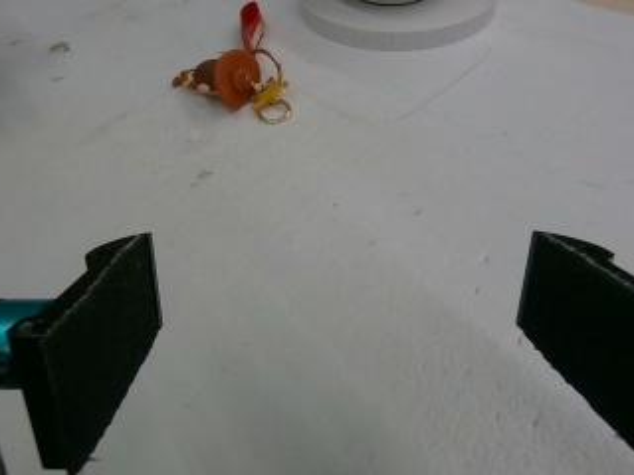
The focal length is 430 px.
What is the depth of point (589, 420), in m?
0.159
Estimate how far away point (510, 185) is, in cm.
23.5
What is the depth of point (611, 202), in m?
0.222
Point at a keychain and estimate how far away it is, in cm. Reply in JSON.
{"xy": [224, 78], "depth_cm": 28.1}
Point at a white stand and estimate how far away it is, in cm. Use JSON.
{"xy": [422, 24], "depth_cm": 32.6}
